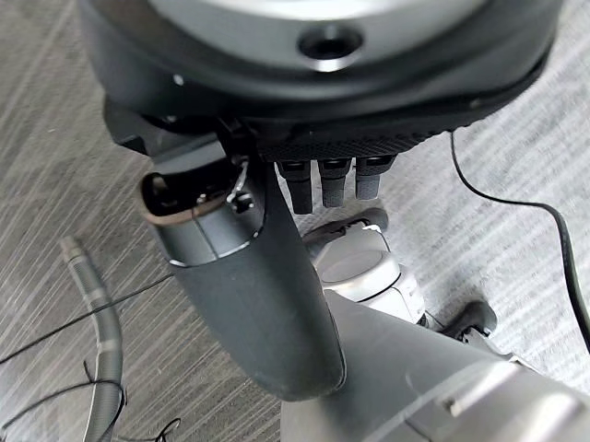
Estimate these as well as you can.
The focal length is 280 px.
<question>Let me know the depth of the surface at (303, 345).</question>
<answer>8.8 cm</answer>
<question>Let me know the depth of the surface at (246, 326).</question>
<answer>8.0 cm</answer>
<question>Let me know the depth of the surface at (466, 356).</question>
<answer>10.3 cm</answer>
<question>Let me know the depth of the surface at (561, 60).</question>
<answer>48.5 cm</answer>
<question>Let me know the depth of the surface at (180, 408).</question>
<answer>72.2 cm</answer>
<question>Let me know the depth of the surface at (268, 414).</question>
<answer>68.8 cm</answer>
